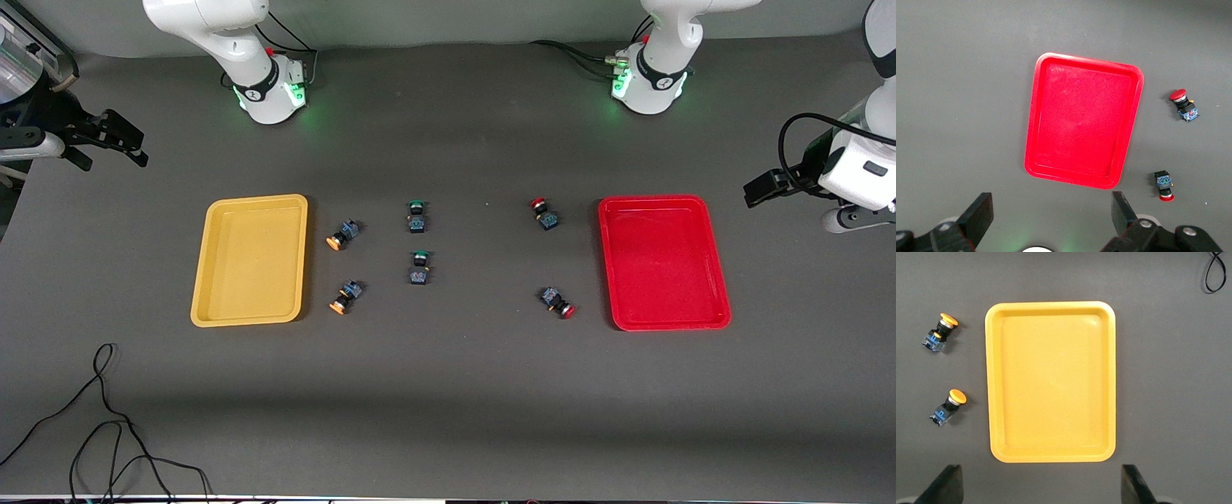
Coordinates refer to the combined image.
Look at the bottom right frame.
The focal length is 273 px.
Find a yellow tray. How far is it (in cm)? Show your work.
Pixel: (1052, 382)
Edge pixels: (1050, 302), (1052, 462)
Size in the image = sqrt((1052 - 1050)^2 + (462 - 302)^2) = 160 px
True size ≈ 33.2 cm
Depth = focal length * true size / size in the image = 273 * 33.2 / 160 = 56.6 cm
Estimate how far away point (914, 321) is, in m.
0.59
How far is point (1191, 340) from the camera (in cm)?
57.7
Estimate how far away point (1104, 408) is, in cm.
59.1
